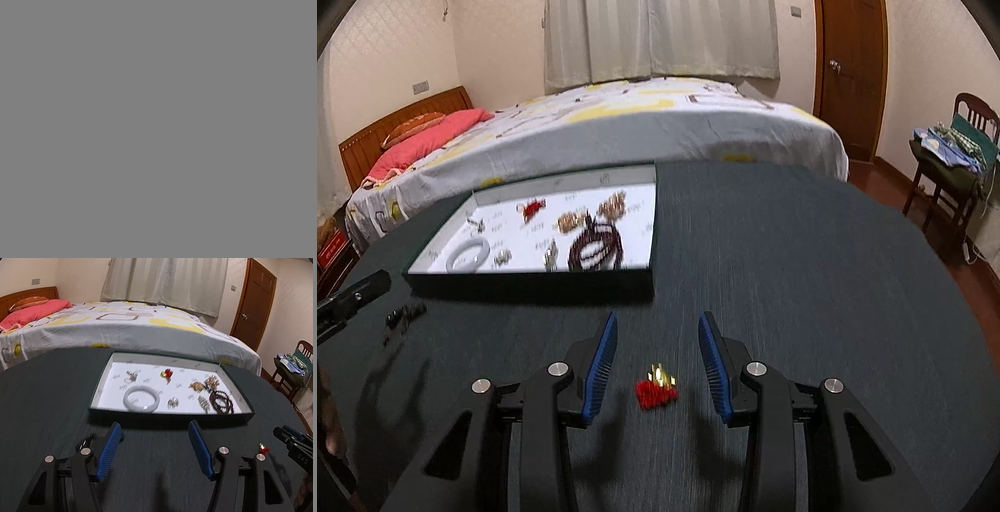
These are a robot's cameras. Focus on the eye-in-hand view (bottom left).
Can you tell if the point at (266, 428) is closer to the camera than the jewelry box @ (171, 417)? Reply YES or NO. NO
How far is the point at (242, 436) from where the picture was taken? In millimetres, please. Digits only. 222
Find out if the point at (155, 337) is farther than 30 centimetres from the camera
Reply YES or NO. YES
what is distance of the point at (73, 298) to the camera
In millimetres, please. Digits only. 1420
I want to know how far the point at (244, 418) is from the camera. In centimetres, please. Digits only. 23.4
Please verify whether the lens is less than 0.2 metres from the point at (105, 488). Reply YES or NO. YES
